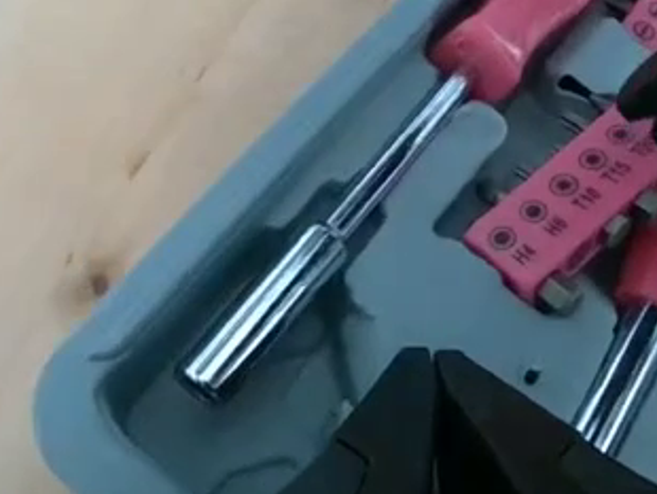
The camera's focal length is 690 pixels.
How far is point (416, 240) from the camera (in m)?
0.122
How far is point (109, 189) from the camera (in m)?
0.115
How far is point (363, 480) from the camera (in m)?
0.064
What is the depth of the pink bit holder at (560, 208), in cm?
13.0
